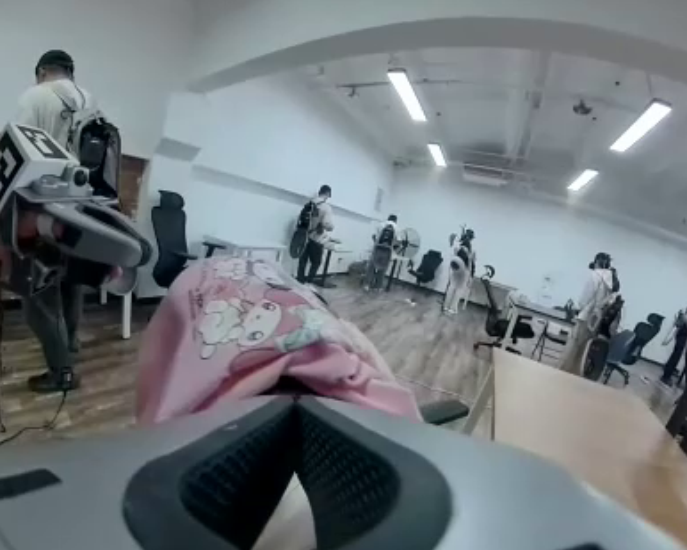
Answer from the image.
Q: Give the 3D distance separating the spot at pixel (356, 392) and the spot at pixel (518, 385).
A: 0.95 m
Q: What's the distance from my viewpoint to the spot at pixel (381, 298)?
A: 5.04 m
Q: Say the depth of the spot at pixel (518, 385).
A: 0.85 m
